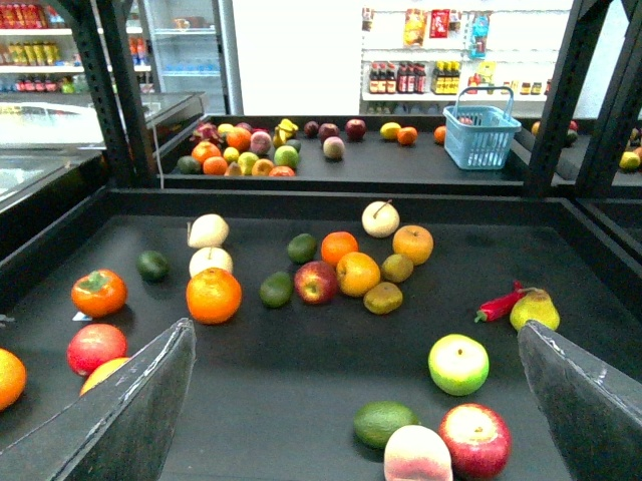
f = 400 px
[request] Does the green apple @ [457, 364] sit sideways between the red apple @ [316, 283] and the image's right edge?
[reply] yes
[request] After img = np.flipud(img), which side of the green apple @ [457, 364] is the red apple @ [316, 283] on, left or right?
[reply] left
